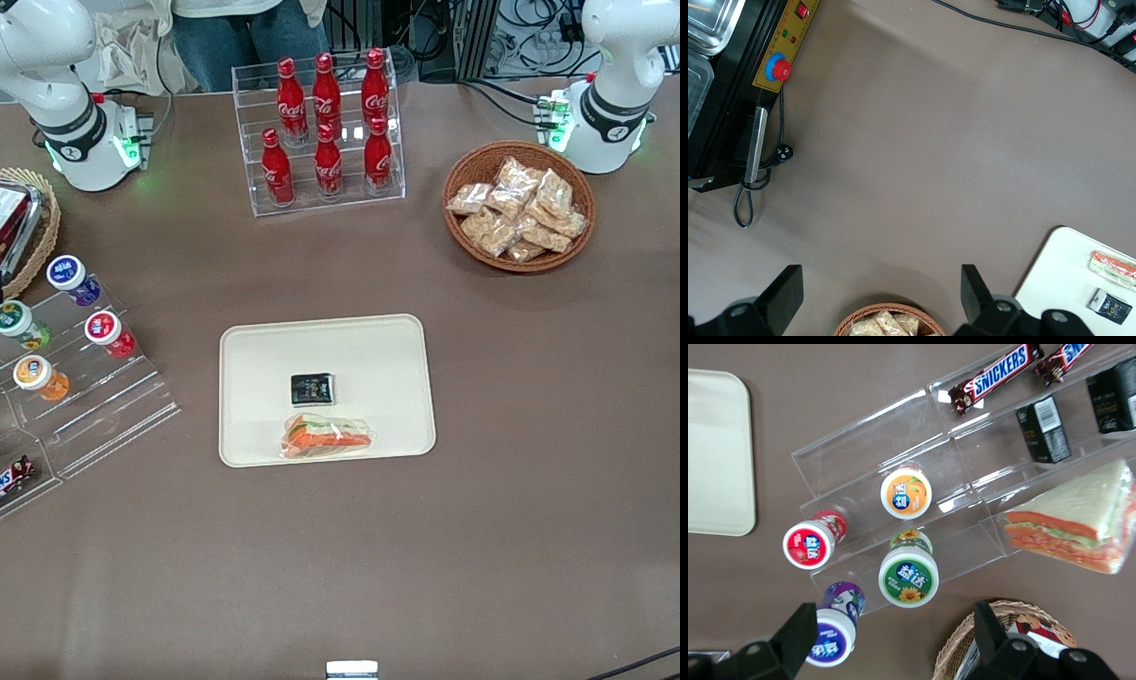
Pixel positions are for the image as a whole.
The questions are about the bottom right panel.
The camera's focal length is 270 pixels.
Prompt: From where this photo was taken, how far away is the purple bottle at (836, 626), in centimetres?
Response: 25.5 centimetres.

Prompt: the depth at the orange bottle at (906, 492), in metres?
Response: 0.288 metres.

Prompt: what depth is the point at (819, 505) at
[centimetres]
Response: 46.7 centimetres.

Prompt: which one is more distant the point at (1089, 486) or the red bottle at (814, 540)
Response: The red bottle at (814, 540).

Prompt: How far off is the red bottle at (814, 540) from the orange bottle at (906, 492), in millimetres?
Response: 118 millimetres.

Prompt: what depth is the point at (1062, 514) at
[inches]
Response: 9.4 inches.

